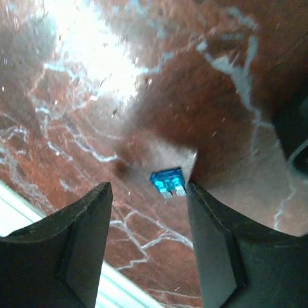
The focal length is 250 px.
1. What's the depth of the small blue fuse at (x=167, y=181) in this frame (inches)? No need to be exact.
6
2. Side of the small blue fuse at (x=167, y=181) with respect to the end effector: left or right?
right
